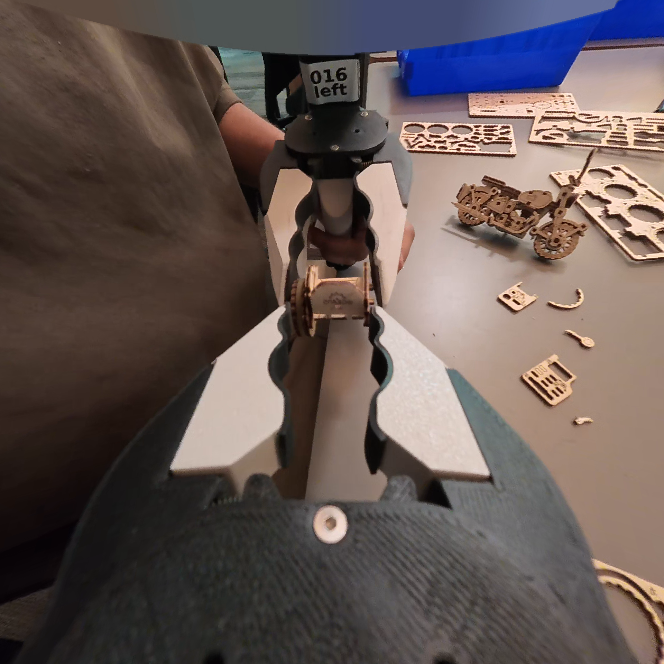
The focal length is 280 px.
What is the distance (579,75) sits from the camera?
52.1cm

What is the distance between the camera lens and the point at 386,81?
573 mm

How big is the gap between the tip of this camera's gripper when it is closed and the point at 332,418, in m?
0.10

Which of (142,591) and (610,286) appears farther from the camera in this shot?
(610,286)

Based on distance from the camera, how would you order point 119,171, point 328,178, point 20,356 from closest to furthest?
1. point 20,356
2. point 119,171
3. point 328,178

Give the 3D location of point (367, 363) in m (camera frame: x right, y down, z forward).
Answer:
(0.030, 0.027, 0.237)

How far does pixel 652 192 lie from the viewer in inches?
12.70

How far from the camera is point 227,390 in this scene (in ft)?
0.27

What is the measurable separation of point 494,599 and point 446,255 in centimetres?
30.1

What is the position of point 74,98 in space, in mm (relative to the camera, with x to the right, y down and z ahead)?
(-131, -119, 141)

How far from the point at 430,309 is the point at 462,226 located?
0.13 metres

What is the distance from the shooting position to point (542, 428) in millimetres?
199

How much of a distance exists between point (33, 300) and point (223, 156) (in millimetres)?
203

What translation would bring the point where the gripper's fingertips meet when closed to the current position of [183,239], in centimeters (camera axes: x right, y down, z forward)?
(-11.0, -5.4, 5.4)

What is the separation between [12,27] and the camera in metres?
0.12

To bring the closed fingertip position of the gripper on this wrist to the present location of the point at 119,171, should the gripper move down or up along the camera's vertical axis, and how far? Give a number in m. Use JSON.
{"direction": "up", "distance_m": 0.079}

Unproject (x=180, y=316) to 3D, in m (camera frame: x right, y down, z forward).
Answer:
(-0.104, -0.011, 0.191)

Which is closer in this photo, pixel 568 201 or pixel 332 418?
pixel 332 418

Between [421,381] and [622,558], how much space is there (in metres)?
0.19

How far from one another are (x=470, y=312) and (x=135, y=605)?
274 millimetres

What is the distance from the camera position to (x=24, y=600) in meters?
0.19

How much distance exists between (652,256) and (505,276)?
13.7 centimetres

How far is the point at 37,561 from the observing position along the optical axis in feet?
0.56

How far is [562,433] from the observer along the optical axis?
0.645ft

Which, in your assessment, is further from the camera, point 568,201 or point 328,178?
point 568,201

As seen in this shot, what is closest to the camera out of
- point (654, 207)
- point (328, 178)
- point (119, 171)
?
point (119, 171)

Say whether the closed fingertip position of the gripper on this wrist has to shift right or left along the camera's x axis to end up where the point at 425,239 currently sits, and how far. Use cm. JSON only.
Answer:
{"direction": "right", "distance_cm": 10.6}
